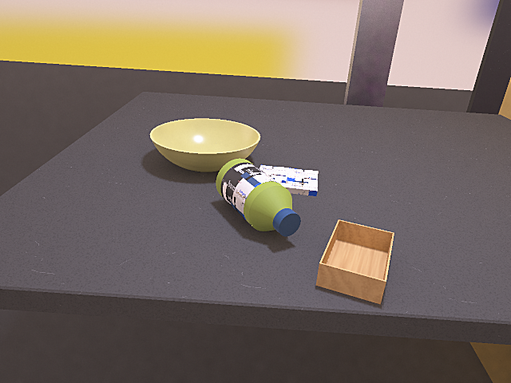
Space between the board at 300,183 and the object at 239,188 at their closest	2.4 centimetres
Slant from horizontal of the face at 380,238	90°
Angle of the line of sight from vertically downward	64°
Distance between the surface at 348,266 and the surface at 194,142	40.0 centimetres
